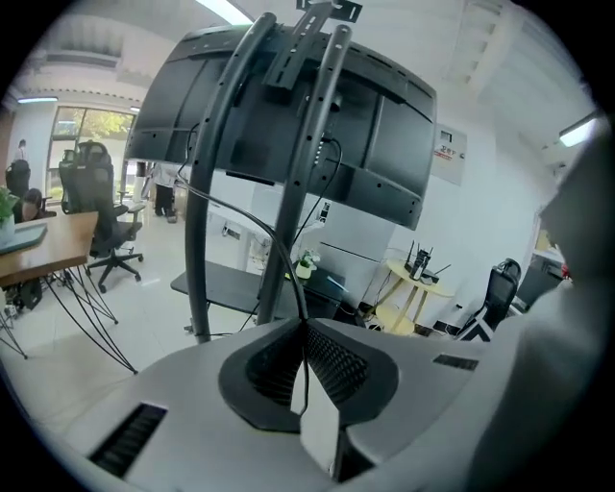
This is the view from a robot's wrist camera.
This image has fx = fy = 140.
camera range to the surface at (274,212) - 33 inches
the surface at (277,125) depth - 12 inches
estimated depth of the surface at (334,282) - 41 inches
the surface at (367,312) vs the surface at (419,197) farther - The surface at (367,312)
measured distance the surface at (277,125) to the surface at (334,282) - 39 inches
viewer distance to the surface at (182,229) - 89 inches
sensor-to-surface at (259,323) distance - 15 inches
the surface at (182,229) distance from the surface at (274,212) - 102 inches
